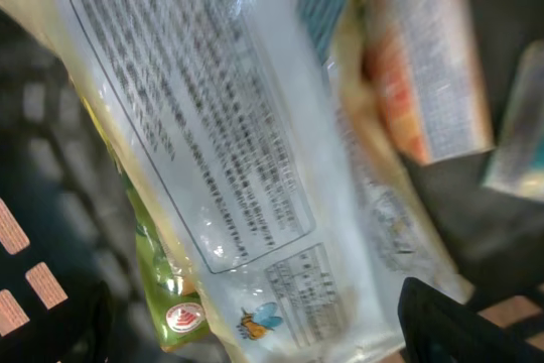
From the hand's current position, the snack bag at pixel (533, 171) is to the right.
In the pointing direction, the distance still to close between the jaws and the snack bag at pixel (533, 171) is 6.5cm.
